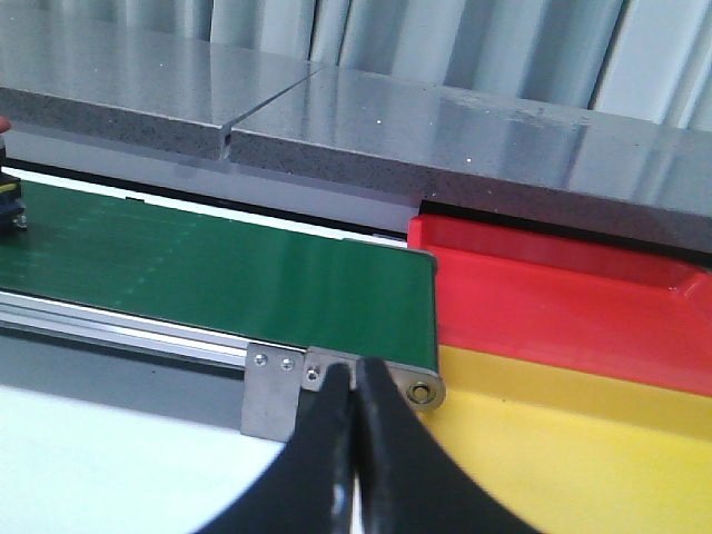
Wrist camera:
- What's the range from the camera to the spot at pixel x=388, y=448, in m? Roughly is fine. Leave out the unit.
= 0.08
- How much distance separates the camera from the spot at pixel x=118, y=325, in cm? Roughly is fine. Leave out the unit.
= 32
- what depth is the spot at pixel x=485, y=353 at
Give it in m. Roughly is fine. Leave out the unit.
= 0.40
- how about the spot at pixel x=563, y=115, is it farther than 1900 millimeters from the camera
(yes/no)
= no
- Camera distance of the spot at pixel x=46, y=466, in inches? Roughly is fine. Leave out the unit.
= 12
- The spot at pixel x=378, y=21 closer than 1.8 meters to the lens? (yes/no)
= yes
